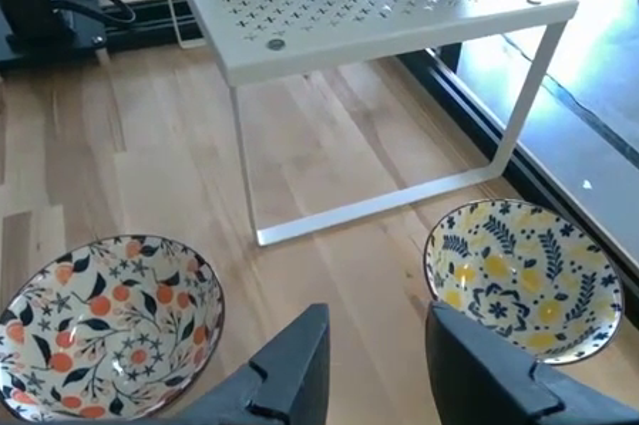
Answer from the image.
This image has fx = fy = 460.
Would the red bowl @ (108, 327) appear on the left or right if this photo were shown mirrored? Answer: right
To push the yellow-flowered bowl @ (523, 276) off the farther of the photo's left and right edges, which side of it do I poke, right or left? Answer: right
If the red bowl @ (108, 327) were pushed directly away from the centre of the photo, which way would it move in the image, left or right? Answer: left
